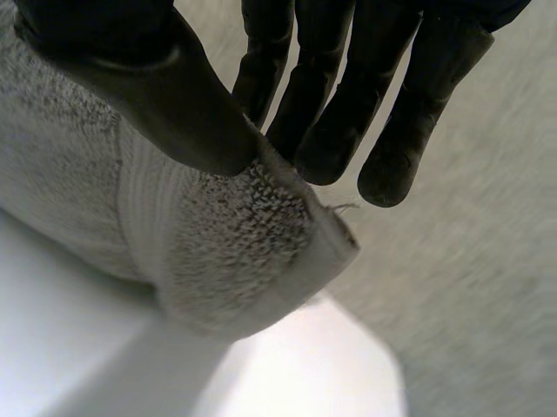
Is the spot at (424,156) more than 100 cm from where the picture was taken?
nope
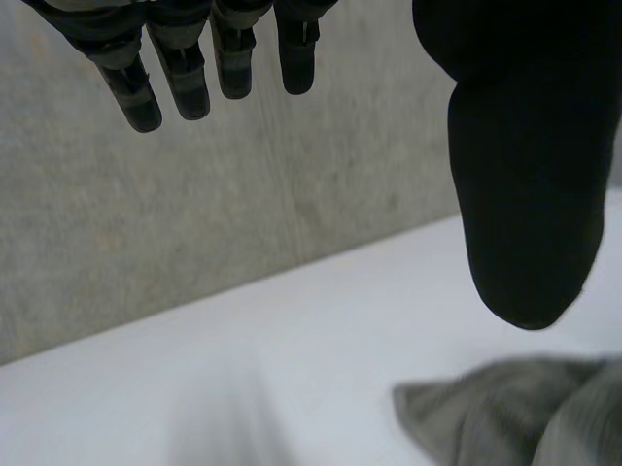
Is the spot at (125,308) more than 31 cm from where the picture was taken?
yep
